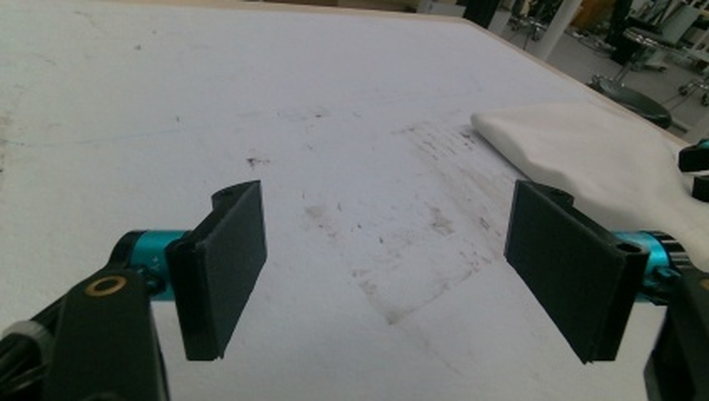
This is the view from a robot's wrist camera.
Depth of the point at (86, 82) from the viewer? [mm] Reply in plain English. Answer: The camera is separated from the point at (86, 82) by 229 millimetres.
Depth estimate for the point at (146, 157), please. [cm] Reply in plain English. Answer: The camera sees the point at (146, 157) at a depth of 19.5 centimetres.
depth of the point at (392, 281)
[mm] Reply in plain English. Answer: From the viewpoint of this photo, the point at (392, 281) is 177 millimetres away.
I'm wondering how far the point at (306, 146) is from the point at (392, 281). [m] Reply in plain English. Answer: Taking depth into account, the point at (392, 281) and the point at (306, 146) are 0.110 metres apart.
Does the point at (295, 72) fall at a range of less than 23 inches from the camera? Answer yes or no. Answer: Yes
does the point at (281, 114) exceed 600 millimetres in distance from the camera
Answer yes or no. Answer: No
